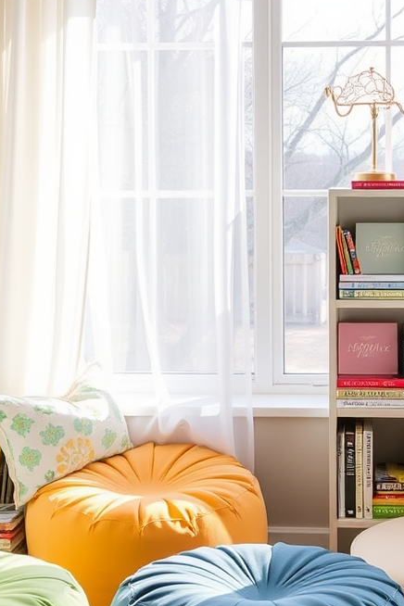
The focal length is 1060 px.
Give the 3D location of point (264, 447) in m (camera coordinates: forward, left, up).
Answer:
(3.18, -0.19, -0.42)

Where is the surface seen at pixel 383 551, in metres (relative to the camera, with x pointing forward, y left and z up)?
(2.55, -0.43, -0.58)

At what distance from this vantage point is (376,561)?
252 centimetres

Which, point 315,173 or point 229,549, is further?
point 315,173

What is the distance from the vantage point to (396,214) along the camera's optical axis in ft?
10.1

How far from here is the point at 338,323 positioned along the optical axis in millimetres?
2924

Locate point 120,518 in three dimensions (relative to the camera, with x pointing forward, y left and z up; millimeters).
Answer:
(2625, 192, -513)

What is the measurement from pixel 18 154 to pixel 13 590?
1.20m

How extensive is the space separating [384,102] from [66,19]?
927mm

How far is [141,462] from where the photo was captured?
9.78 ft

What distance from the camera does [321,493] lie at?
10.4 feet

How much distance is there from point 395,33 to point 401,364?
996 millimetres

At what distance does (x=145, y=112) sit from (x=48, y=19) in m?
0.37

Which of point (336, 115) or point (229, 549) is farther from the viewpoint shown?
point (336, 115)

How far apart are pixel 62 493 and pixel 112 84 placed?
3.71 feet

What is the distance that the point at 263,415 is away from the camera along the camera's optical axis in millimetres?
3137

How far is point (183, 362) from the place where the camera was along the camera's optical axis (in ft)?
10.1

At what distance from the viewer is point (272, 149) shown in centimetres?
315

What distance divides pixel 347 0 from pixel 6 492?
172cm

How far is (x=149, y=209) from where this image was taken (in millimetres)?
3000

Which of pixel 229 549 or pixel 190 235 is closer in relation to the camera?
pixel 229 549
